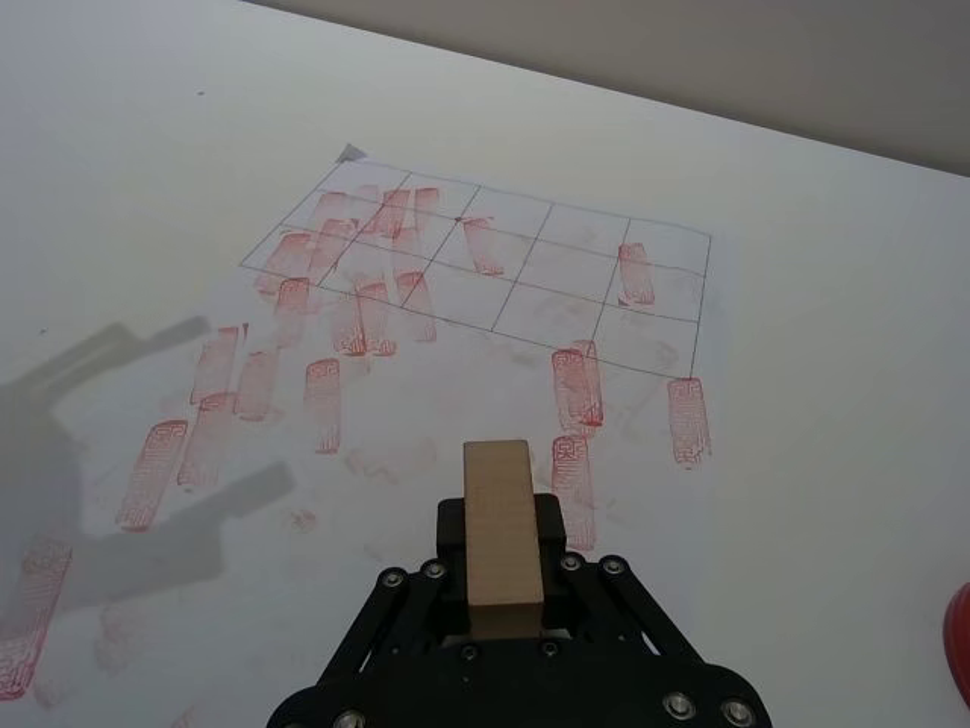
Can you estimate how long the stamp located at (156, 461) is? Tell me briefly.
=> The physical length of the stamp located at (156, 461) comes to roughly 1.6 inches.
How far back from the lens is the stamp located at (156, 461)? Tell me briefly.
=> From the viewpoint of this photo, the stamp located at (156, 461) is 8.1 inches away.
